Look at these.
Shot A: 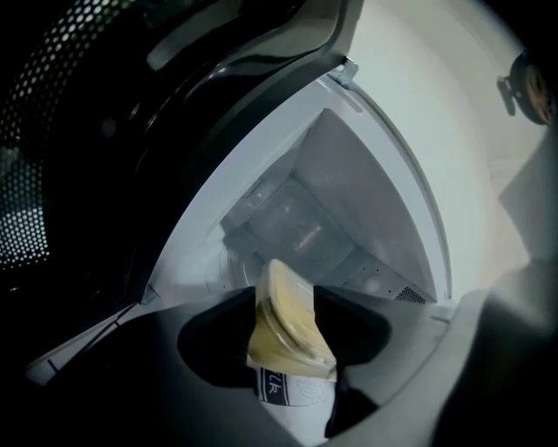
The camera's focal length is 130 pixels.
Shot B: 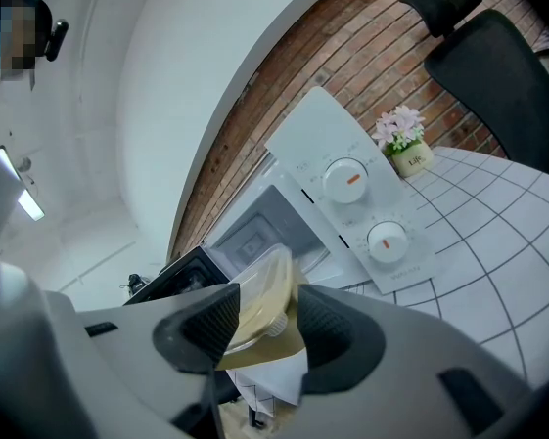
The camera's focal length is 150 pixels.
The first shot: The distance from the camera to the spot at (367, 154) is 7.4 cm.
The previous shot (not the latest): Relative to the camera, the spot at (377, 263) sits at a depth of 25.9 cm.
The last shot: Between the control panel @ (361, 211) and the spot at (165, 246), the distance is 227.4 cm.
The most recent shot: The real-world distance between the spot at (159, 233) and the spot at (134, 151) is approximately 104.8 cm.
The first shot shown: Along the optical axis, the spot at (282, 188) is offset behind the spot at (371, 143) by 26.8 cm.
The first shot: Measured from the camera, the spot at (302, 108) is 6.3 cm away.
